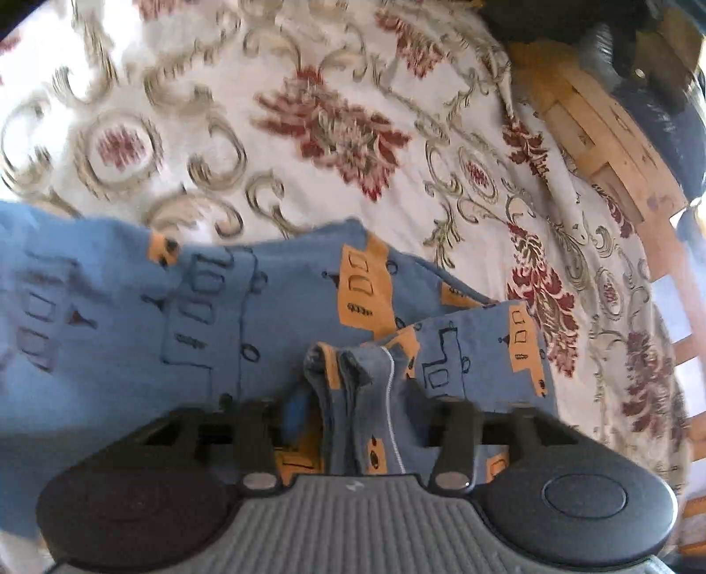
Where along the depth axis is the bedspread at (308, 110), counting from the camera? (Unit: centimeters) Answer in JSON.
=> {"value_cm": 27.4}
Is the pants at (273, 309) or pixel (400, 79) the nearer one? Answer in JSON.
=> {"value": "pants at (273, 309)"}
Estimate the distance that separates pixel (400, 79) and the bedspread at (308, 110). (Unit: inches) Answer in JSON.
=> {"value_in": 8.3}
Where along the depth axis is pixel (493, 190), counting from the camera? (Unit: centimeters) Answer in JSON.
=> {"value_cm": 38.8}
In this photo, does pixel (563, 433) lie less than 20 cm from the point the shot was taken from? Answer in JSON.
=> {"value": true}
